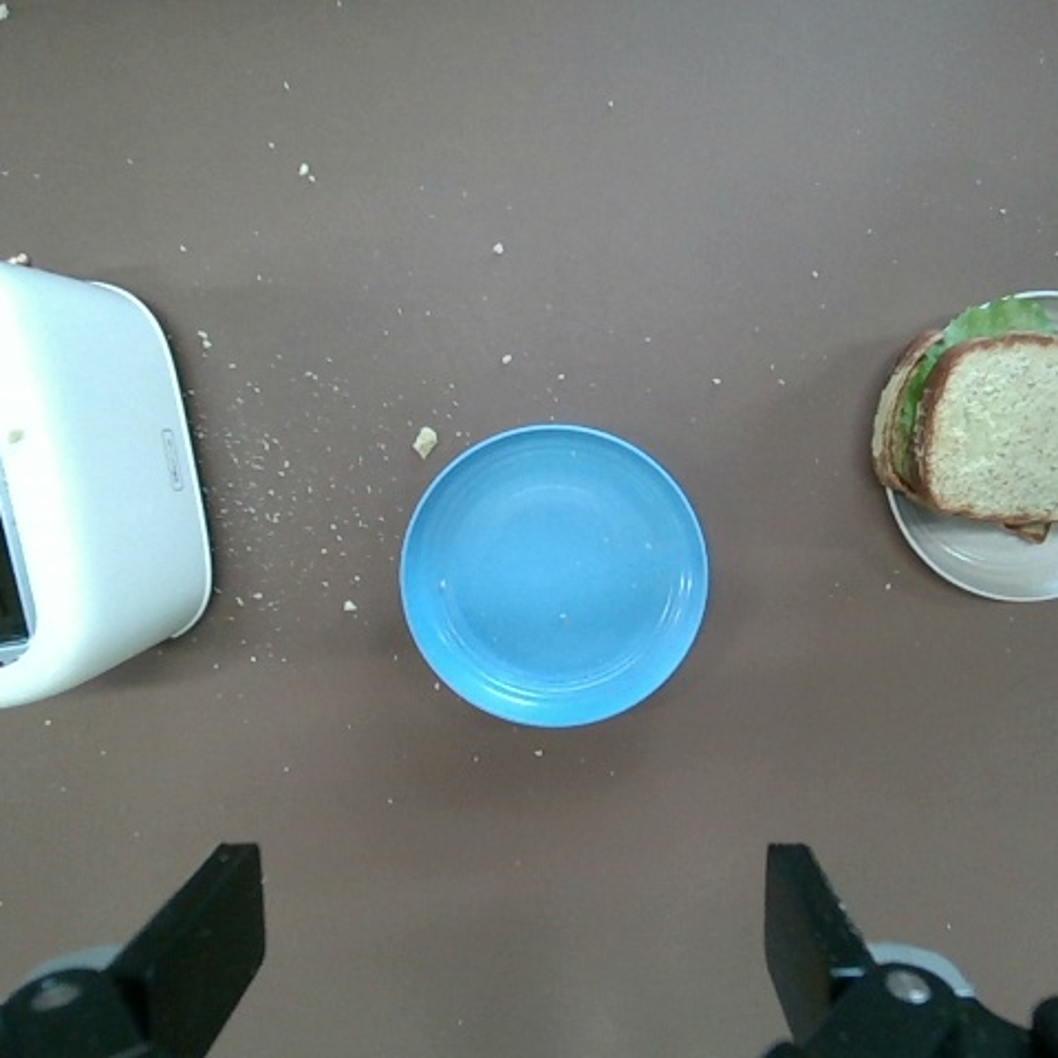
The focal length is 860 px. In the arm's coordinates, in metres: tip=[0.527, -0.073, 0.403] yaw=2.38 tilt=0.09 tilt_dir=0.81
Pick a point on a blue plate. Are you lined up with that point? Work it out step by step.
Blue plate: at (552, 549)
Going straight down, the gripper lands at: (555, 527)
Gap right in the picture ≈ -0.002 m
Gap up in the picture ≈ -0.015 m
Picture right, in the arm's axes = (cos(yaw), sin(yaw)) = (cos(2.38), sin(2.38)) = (-0.724, 0.690)
Picture up, in the arm's axes = (-sin(yaw), cos(yaw)) = (-0.690, -0.724)
Move = gap right × picture right + gap up × picture up = -0.002 × (-0.724, 0.690) + (-0.015) × (-0.690, -0.724) = (0.012, 0.009) m
Target = tip + move = (0.527, -0.073) + (0.012, 0.009) = (0.539, -0.064) m
Length of the move = √(0.012² + 0.009²) = 0.015 m
Lined up (within 0.02 m)? 0.015 < 0.02, so yes
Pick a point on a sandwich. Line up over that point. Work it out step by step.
Sandwich: at (1008, 417)
Going straight down, the gripper lands at: (555, 527)
Gap right in the picture ≈ 0.258 m
Gap up in the picture ≈ 0.070 m
Picture right, in the arm's axes = (cos(yaw), sin(yaw)) = (cos(2.38), sin(2.38)) = (-0.724, 0.690)
Picture up, in the arm's axes = (-sin(yaw), cos(yaw)) = (-0.690, -0.724)
Move = gap right × picture right + gap up × picture up = 0.258 × (-0.724, 0.690) + 0.070 × (-0.690, -0.724) = (-0.235, 0.127) m
Target = tip + move = (0.527, -0.073) + (-0.235, 0.127) = (0.292, 0.054) m
Length of the move = √((-0.235)² + 0.127²) = 0.267 m
Lined up to begin with (within 0.02 m)? 0.267 ≥ 0.02, so no
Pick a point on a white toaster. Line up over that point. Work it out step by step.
White toaster: at (31, 541)
Going straight down, the gripper lands at: (555, 527)
Gap right in the picture ≈ -0.244 m
Gap up in the picture ≈ 0.024 m
Picture right, in the arm's axes = (cos(yaw), sin(yaw)) = (cos(2.38), sin(2.38)) = (-0.724, 0.690)
Picture up, in the arm's axes = (-sin(yaw), cos(yaw)) = (-0.690, -0.724)
Move = gap right × picture right + gap up × picture up = -0.244 × (-0.724, 0.690) + 0.024 × (-0.690, -0.724) = (0.160, -0.186) m
Target = tip + move = (0.527, -0.073) + (0.160, -0.186) = (0.687, -0.259) m
Length of the move = √(0.160² + (-0.186)²) = 0.245 m
Lined up to begin with (within 0.02 m)? 0.245 ≥ 0.02, so no
